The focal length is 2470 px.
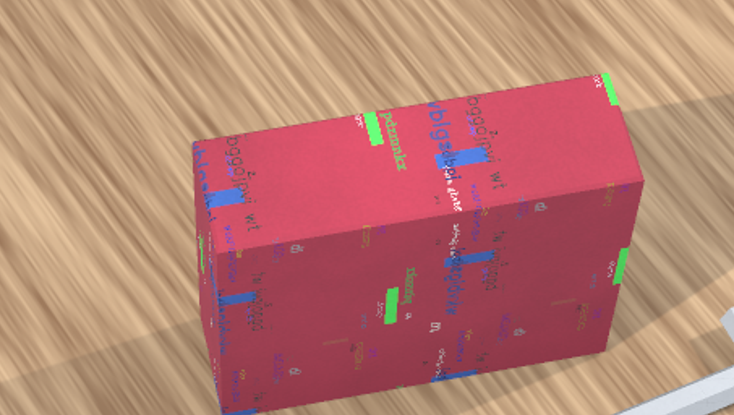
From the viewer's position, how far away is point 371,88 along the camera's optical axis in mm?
623

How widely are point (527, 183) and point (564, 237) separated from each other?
0.02 m

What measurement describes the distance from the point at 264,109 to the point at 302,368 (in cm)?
8.7

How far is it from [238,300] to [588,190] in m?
0.08

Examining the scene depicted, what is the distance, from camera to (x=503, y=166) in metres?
0.52

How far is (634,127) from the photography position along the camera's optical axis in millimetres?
619

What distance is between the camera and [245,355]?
0.55m

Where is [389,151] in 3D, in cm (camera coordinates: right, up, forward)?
(0.5, 1.2, 52.3)

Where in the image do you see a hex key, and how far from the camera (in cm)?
(702, 391), 57.0 cm

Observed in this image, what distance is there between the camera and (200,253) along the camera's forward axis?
0.55m

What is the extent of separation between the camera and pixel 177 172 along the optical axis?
0.61 meters

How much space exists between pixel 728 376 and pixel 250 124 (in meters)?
0.13

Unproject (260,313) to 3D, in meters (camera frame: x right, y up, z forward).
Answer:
(-0.023, -0.023, 0.533)

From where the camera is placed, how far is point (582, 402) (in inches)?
22.68

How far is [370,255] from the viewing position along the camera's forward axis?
523 mm

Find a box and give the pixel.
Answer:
(413, 243)
